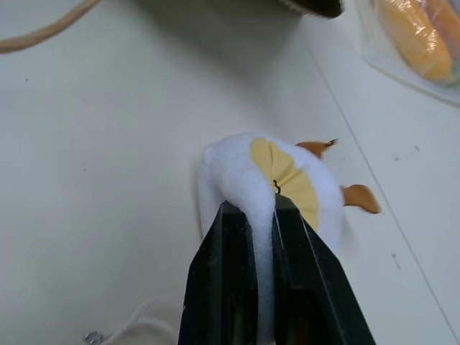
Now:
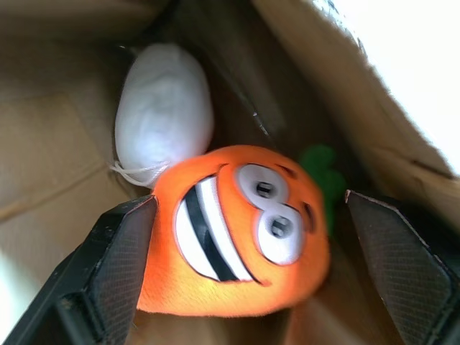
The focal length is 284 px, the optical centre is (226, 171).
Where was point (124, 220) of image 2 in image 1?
on the gripper
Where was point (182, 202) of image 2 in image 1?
moved
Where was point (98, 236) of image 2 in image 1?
on the gripper
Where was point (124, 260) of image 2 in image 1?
on the gripper
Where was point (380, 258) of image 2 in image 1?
on the gripper
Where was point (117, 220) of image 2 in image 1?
on the gripper
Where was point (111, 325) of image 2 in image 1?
on the gripper
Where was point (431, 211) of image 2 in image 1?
on the gripper
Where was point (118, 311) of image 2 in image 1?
on the gripper
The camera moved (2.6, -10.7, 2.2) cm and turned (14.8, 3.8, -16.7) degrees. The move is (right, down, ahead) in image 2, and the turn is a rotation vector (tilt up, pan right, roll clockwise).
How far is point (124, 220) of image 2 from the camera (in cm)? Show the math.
In image 1: it moves with the camera, so can't triangulate
Estimated depth ~ 7.7 cm
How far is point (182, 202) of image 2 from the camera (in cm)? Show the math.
In image 1: it moved, so can't triangulate
Estimated depth ~ 10.4 cm
